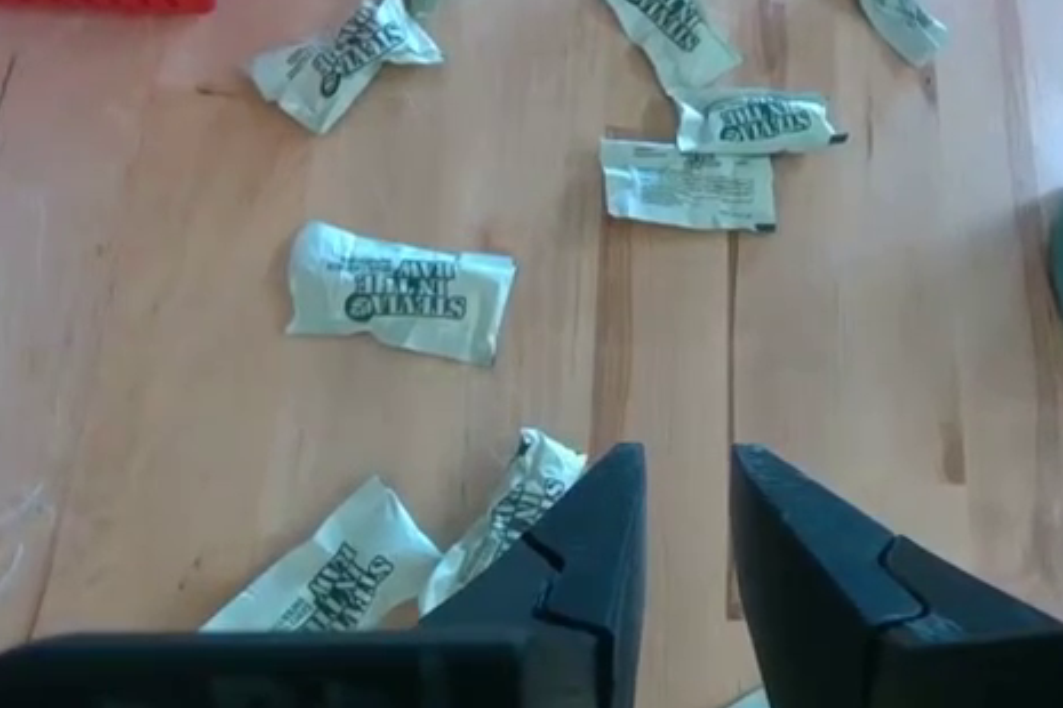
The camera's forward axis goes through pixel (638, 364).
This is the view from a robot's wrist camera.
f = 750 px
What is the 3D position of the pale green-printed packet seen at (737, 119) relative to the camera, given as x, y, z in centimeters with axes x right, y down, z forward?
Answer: 3.5, -8.0, 24.9
